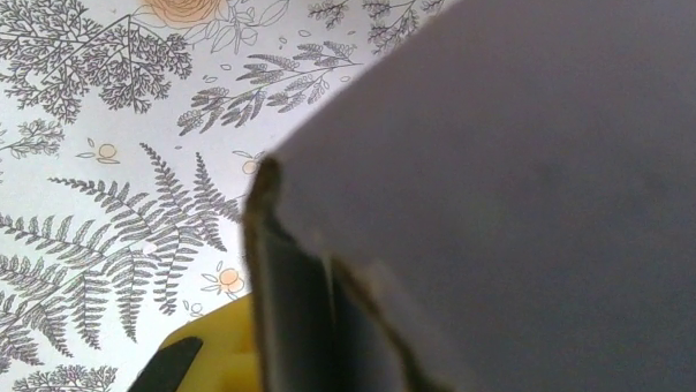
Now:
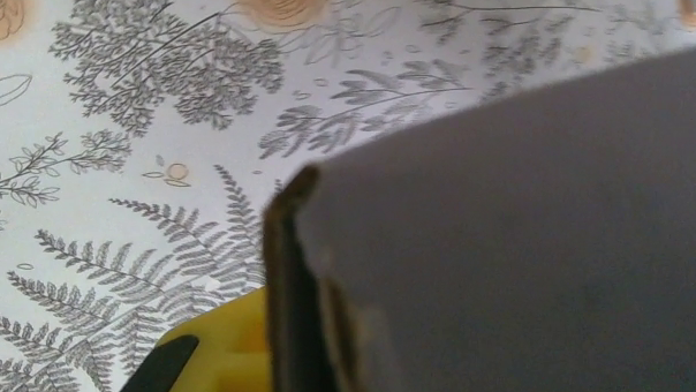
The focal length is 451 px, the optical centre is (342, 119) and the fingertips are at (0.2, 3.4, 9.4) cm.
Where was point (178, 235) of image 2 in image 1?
[113, 206]
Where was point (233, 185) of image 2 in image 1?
[158, 159]
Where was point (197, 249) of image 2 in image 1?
[132, 217]
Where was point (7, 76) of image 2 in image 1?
out of view
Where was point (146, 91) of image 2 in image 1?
[72, 84]
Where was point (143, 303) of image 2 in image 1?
[88, 268]
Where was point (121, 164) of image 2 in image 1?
[56, 147]
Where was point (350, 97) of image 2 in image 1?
[254, 78]
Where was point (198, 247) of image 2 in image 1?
[133, 215]
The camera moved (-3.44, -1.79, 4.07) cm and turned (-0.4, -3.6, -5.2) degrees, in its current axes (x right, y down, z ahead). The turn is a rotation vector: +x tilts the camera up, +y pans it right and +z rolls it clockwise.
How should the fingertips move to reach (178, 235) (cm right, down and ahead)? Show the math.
In image 1: (113, 206)
Lens distortion: small
With the camera's turn undone = (113, 206) rotated by (0.4, 3.6, 5.2) degrees = (141, 181)
Disparity in y = 181 - 235 = -54 px
Pixels from centre = 181 - 119 = 62 px
Depth = (focal length * move down - pixels from centre * move ahead) / disparity = (451 * (-1.79) - 62 * 4.07) / (-54) = (-807.29 - 252.34) / (-54) = -1059.63 / (-54) = 19.6 cm
Right of the camera = (x - centre x) * depth / focal length = (178 - 342) * 19.6 / 451 = -7.1 cm
Down from the camera = (y - centre y) * depth / focal length = (235 - 119) * 19.6 / 451 = 5.0 cm
From the fingertips = (right, down, depth) - fingertips = (-7.1, 5.0, 19.6) - (0.2, 3.4, 9.4) = (-7.3, 1.6, 10.2) cm
Between the fingers? no
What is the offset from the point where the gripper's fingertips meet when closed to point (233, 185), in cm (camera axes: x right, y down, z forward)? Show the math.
In image 1: (158, 159)
Lens distortion: small
With the camera's turn undone = (158, 159) rotated by (0.4, 3.6, 5.2) degrees = (188, 140)
Disparity in x = 188 - 233 = -45 px
Pixels from centre = 188 - 342 = -154 px
Depth = (focal length * move right - pixels from centre * move ahead) / disparity = (451 * (-3.44) - (-154) * 4.07) / (-45) = (-1551.44 - (-626.78)) / (-45) = -924.66 / (-45) = 20.5 cm
Right of the camera = (x - centre x) * depth / focal length = (233 - 342) * 20.5 / 451 = -5.0 cm
Down from the camera = (y - centre y) * depth / focal length = (185 - 119) * 20.5 / 451 = 3.0 cm
From the fingertips = (right, down, depth) - fingertips = (-5.0, 3.0, 20.5) - (0.2, 3.4, 9.4) = (-5.2, -0.4, 11.1) cm
Between the fingers? no
